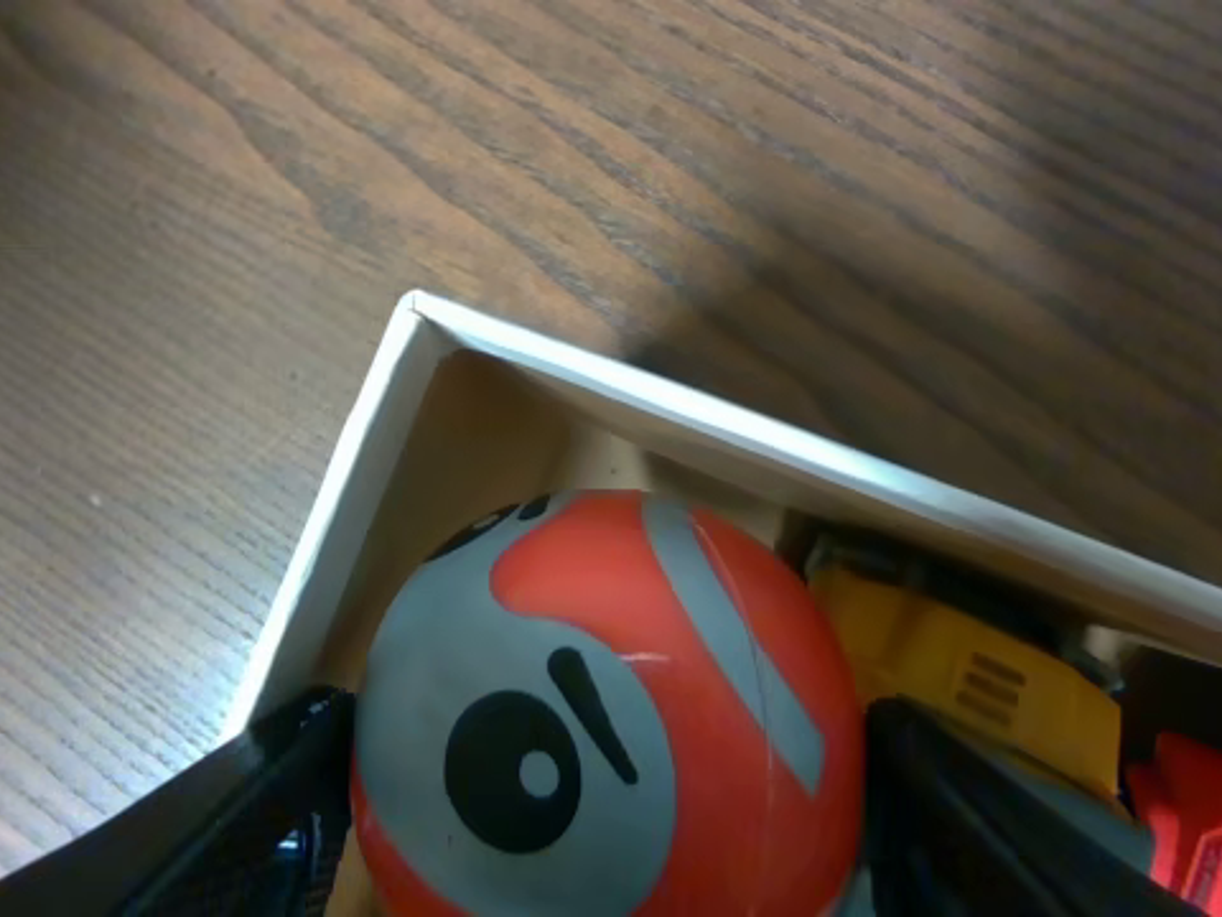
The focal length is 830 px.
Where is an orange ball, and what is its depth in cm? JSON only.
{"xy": [607, 760], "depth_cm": 7.8}
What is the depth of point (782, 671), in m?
0.08
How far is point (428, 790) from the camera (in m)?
0.08
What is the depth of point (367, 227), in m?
0.19
